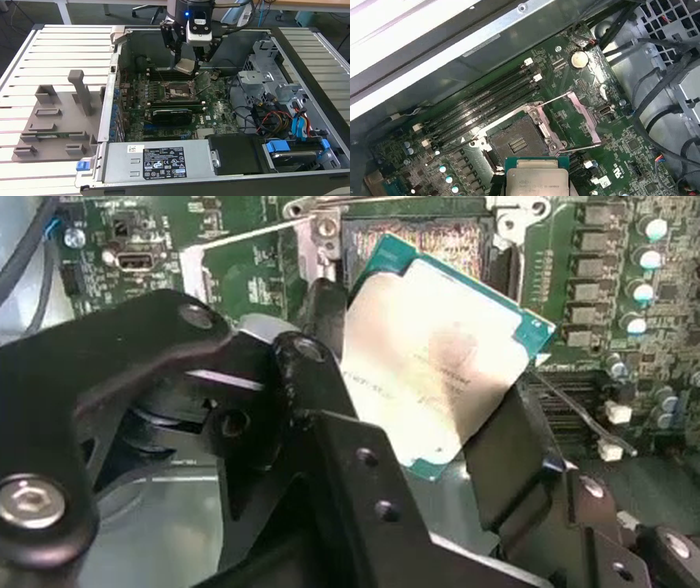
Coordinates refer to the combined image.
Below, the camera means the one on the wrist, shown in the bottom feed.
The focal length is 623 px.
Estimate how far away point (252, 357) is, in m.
0.113
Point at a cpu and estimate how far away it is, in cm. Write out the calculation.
Position in the image: (434, 373)
Edge pixels: (346, 317), (497, 405)
Size in the image = √((497 − 346)² + (405 − 317)²) = 175 px
True size ≈ 4.2 cm
Depth = focal length × true size ÷ size in the image = 623 × 4.2 ÷ 175 = 15.0 cm
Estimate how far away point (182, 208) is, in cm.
24.1
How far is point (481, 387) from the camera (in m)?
0.146
